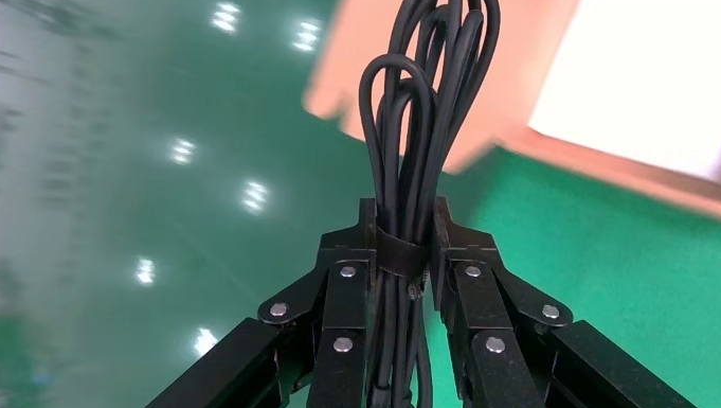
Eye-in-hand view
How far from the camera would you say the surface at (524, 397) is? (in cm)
7.9 cm.
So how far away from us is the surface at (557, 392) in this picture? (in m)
0.099 m.
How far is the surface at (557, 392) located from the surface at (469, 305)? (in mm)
25 mm.
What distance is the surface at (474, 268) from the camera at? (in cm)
11.8 cm.
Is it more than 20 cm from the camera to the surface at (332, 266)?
No.
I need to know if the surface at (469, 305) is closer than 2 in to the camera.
No.
